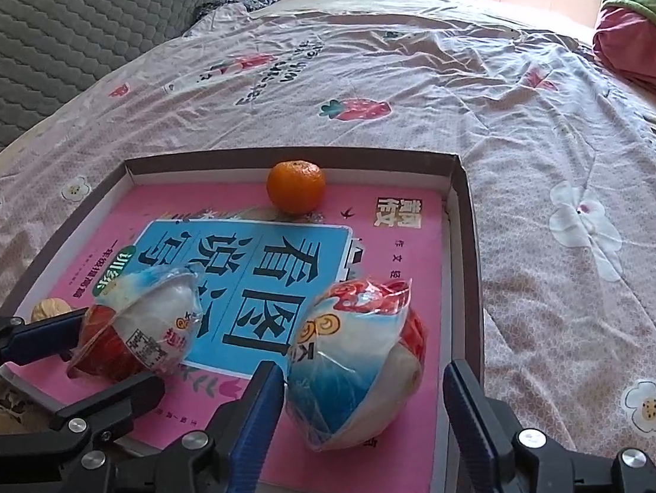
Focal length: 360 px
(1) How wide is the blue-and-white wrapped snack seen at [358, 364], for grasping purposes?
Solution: My estimate is 46 mm.
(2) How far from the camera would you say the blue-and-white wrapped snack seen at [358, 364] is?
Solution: I'd say 110 mm.
